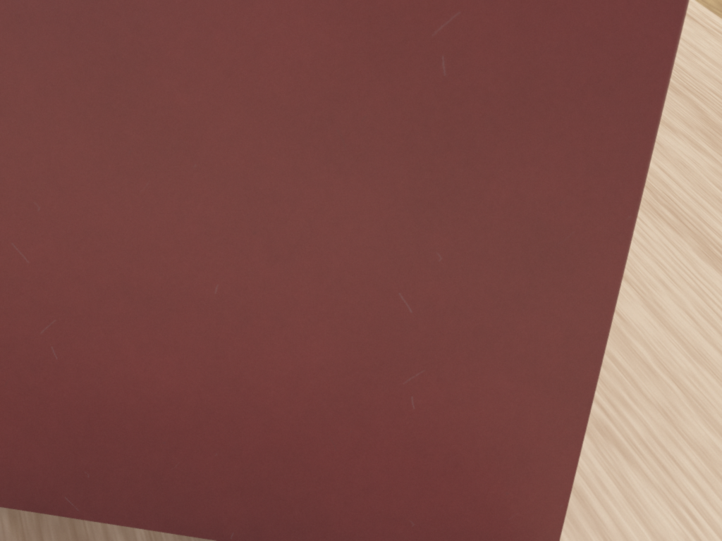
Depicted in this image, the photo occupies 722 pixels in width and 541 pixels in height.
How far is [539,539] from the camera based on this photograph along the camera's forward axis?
21.7cm

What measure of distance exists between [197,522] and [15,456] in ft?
0.13

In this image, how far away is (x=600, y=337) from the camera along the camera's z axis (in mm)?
182

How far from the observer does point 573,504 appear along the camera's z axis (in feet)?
0.81

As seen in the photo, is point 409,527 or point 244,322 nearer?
point 244,322

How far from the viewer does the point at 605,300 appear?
0.580 ft

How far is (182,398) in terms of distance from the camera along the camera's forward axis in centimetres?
20.8

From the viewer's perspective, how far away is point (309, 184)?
17.2cm

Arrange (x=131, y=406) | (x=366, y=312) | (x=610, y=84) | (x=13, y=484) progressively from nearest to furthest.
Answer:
1. (x=610, y=84)
2. (x=366, y=312)
3. (x=131, y=406)
4. (x=13, y=484)

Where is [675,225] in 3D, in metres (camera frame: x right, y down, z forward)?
(0.097, -0.014, 0.333)

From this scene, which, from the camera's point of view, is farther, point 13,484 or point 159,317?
point 13,484

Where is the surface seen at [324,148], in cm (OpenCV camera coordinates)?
(-0.6, -1.9, 16.7)

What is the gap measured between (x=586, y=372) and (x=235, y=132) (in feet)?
0.24

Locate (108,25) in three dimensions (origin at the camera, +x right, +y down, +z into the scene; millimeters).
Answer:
(-37, -37, 160)

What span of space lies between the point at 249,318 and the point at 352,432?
3.2cm

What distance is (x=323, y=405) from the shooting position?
20.3 cm

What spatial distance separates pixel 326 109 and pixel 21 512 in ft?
0.42

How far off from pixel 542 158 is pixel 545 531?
8.7cm

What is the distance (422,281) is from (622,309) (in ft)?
0.44

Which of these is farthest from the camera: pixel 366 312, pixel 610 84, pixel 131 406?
pixel 131 406

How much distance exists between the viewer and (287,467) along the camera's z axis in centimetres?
21.5

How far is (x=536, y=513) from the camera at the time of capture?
0.21 m

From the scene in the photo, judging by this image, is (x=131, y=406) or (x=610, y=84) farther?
(x=131, y=406)
